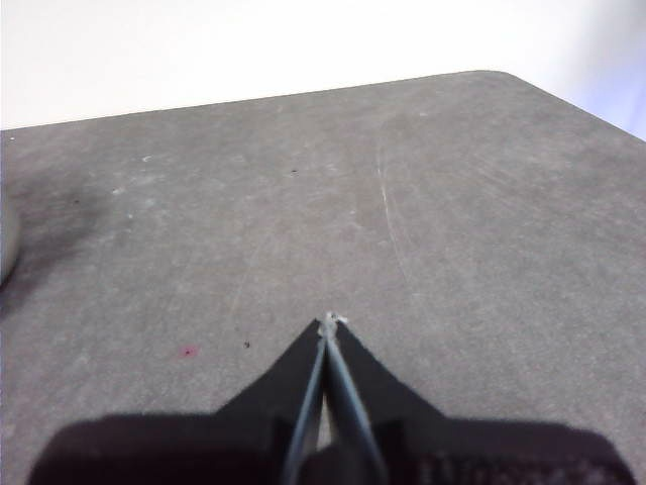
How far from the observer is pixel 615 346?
268 mm

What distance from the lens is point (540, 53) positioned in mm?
752

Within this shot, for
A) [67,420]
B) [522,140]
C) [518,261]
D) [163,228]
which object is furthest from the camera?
[522,140]

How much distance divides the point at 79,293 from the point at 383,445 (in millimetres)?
338

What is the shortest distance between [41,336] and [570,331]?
1.119 ft

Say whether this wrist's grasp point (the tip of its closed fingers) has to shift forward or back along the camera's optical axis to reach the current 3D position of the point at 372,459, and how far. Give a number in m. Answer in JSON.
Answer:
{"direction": "back", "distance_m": 0.061}

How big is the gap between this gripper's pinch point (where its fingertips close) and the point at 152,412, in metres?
0.168

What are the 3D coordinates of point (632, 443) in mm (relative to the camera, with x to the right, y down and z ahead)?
(145, 97, 218)

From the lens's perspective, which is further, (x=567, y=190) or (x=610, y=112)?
(x=610, y=112)

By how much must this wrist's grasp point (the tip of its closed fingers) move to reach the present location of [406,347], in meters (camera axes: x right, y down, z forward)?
(0.046, 0.039, 0.144)

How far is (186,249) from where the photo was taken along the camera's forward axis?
38.3 centimetres

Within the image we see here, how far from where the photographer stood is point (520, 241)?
359mm

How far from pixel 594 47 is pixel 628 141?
0.363m

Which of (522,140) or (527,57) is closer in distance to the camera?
(522,140)

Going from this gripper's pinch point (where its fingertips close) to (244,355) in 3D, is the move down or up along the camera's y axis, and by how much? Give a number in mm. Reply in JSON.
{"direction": "down", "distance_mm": 45}

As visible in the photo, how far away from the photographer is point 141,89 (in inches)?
26.94

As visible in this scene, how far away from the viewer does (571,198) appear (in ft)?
1.331

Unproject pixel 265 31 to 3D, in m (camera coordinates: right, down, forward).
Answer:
(-0.095, -0.306, 0.668)

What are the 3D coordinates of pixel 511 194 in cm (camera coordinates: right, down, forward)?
(16.6, -4.3, 42.0)

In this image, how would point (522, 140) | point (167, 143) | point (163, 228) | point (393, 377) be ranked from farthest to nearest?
1. point (167, 143)
2. point (522, 140)
3. point (163, 228)
4. point (393, 377)

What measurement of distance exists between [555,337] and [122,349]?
0.884 feet

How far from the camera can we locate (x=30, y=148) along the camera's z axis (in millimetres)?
608

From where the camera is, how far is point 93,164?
1.788ft

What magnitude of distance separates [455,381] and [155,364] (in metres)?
0.179

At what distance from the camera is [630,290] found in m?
0.305

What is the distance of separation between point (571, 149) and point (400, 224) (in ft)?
0.776

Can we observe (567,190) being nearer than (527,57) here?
Yes
